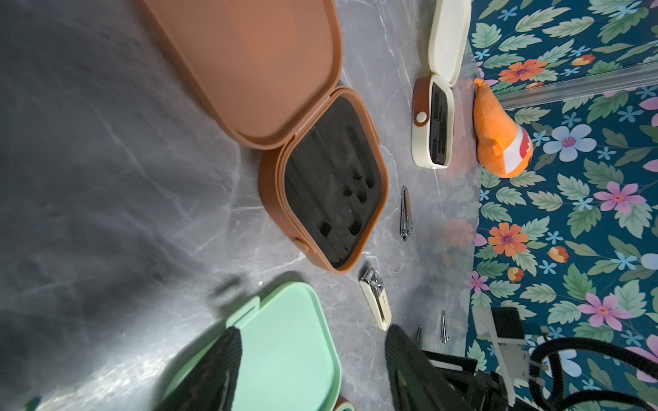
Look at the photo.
Aligning the claw with the brown case at (257, 53) in the end effector's frame takes 30 mm to the left and 100 mm up.
The separation between the fingertips and the cream-handled clipper at (371, 281) measures 136 mm.
In this image, the depth of the brown case at (257, 53) is roughly 112 mm.
